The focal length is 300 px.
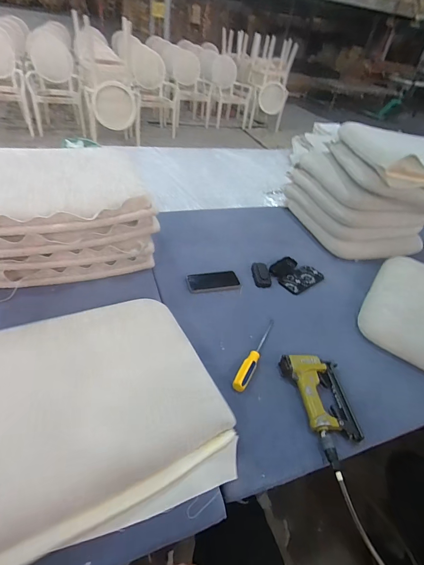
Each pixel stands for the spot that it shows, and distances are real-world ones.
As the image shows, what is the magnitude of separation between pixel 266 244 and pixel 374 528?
119.4 cm

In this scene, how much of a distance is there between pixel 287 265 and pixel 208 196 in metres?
0.98

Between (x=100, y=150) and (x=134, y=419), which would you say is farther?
(x=100, y=150)

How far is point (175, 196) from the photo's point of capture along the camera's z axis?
1766 mm

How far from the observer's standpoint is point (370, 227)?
1.20 meters

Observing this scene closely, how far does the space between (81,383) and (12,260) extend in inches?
16.24

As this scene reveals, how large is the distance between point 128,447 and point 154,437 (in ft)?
0.15

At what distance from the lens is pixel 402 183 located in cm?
101.2

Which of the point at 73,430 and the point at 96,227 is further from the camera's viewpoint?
the point at 96,227

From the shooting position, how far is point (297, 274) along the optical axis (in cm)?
105.2

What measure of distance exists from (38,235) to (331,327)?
82.6cm

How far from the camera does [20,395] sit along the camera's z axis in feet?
1.66

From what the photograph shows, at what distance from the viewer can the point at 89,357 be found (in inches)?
22.92

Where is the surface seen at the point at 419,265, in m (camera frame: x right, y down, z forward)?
(0.727, -0.059, 1.071)

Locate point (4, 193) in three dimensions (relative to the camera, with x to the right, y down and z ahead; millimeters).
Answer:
(-492, -212, 721)

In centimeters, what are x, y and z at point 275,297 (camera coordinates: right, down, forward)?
(20.1, 4.9, 96.5)

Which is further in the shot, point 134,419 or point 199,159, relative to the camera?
point 199,159

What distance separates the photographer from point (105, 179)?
859mm

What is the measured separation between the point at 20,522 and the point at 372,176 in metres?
1.28

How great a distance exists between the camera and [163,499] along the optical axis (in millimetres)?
498

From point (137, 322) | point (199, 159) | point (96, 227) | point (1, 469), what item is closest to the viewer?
point (1, 469)

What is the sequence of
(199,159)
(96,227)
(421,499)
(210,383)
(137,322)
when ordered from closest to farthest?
(210,383)
(137,322)
(96,227)
(421,499)
(199,159)

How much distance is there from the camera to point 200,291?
3.080ft
